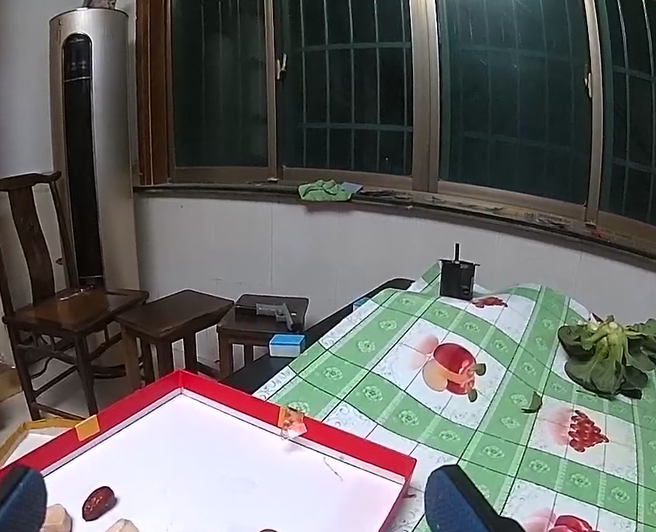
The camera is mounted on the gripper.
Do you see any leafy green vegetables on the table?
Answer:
Yes, on the right side.
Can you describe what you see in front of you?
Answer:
I see a room with a table under a patterned cloth holding leafy greens and a black container, a red-rimmed white tray in front, and wooden seats by a wall below dark windows.
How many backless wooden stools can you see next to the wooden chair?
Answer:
There are two backless wooden stools.
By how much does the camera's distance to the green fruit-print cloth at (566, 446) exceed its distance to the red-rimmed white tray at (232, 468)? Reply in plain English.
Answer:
Relative to the red-rimmed white tray at (232, 468), the green fruit-print cloth at (566, 446) is further back by 0.07 m.
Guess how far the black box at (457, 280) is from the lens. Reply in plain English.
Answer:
The camera is separated from the black box at (457, 280) by 0.70 m.
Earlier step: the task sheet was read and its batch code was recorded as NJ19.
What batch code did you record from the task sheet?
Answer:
NJ19
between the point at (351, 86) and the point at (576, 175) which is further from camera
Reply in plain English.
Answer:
Between the point at (576, 175) and the point at (351, 86), the one that lies farther from the camera is the point at (351, 86).
